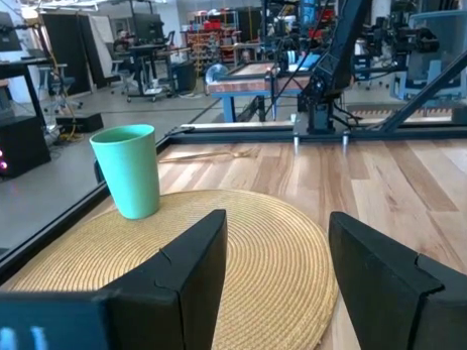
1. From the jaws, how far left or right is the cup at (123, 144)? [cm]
left by 17.8 centimetres
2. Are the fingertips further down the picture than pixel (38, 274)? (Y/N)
N
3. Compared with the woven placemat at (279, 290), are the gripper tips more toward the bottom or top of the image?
top
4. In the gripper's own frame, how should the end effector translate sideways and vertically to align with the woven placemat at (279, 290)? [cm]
right by 1.5 centimetres, down by 16.6 centimetres
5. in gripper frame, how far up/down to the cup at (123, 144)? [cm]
down by 5.4 centimetres
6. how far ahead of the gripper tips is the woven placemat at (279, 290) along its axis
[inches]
roughly 6.6 inches
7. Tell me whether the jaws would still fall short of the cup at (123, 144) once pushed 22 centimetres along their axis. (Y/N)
Y
